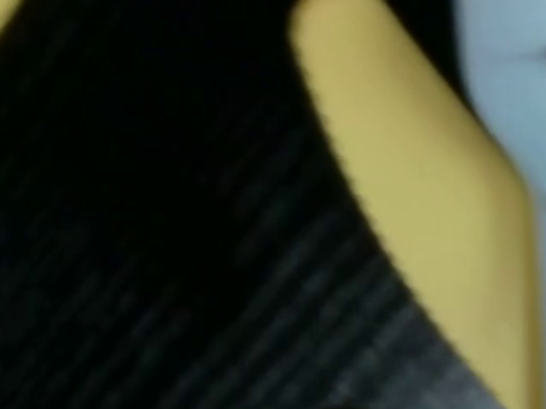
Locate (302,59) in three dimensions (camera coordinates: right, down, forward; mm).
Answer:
(3, -18, 128)

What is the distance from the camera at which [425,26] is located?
0.131 metres

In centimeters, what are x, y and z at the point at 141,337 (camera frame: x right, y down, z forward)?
(-1.8, 1.8, 13.7)

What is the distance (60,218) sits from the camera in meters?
0.132

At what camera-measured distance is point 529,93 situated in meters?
0.127

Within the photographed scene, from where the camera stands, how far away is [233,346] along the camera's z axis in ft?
0.454

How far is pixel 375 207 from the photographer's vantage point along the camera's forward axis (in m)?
0.133

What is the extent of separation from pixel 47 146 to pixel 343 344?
0.155ft

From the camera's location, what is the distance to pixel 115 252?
13.4cm

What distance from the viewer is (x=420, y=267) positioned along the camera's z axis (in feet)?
0.445

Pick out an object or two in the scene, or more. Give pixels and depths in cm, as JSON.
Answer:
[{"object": "yellow knife", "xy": [415, 177], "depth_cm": 13.2}]

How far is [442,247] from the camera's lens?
0.443ft

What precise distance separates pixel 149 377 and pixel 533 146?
0.057 meters

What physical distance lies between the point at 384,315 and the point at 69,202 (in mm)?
44
